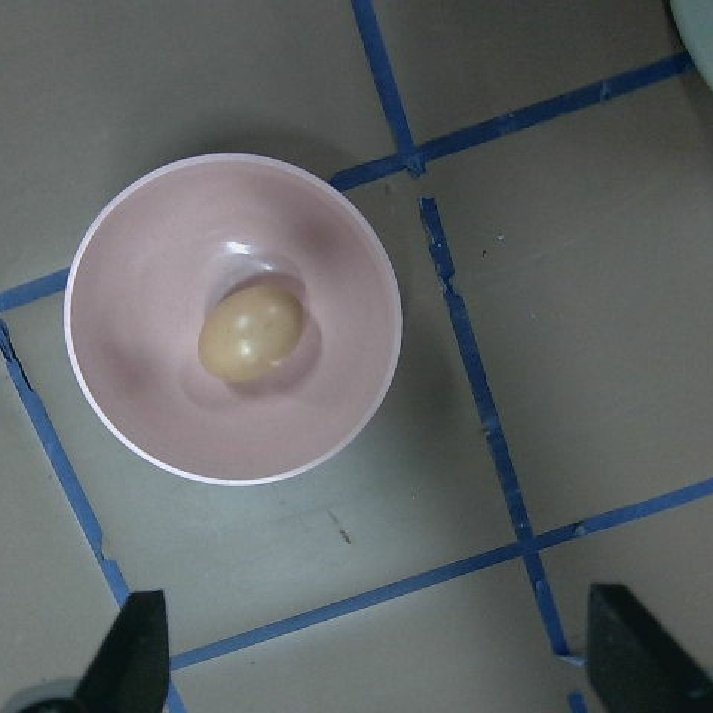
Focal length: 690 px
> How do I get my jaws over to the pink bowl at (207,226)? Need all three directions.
6.7cm to the left; 10.3cm up; 18.8cm forward.
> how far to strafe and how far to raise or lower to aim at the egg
4.5cm to the left; 5.2cm up.
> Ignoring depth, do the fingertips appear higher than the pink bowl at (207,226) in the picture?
No.
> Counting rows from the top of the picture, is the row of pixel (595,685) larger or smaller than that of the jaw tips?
Larger.
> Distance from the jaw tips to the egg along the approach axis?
17.5cm.
